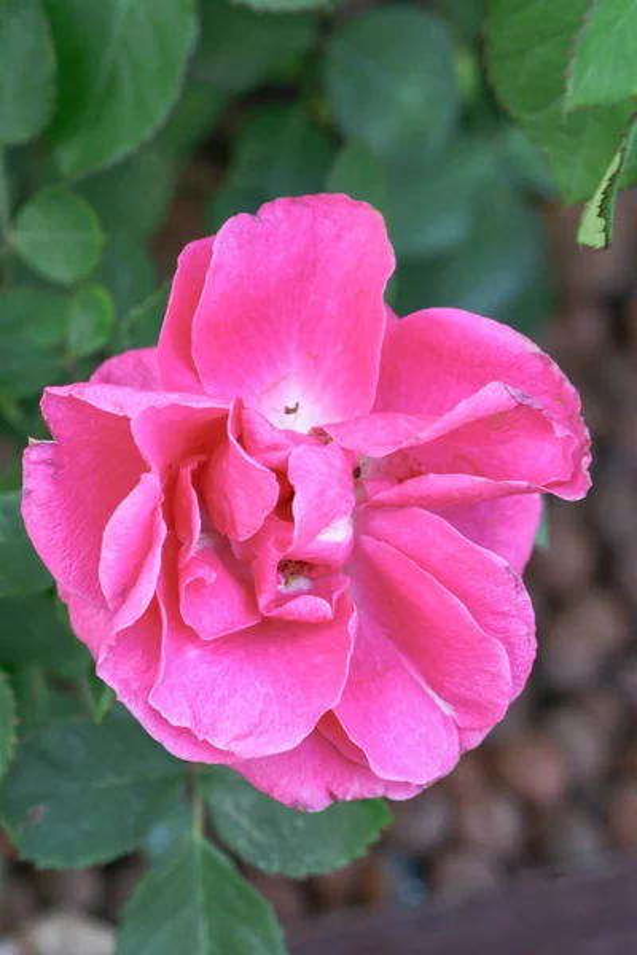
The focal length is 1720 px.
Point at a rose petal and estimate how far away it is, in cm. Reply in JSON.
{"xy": [473, 443], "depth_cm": 22.7}
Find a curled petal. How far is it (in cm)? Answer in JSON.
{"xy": [254, 680], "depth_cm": 21.9}
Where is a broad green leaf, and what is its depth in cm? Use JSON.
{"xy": [290, 828], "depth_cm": 28.2}
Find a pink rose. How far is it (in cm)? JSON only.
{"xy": [306, 511], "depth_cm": 21.4}
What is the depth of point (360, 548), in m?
0.232
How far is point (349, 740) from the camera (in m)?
0.226
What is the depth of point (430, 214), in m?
0.418
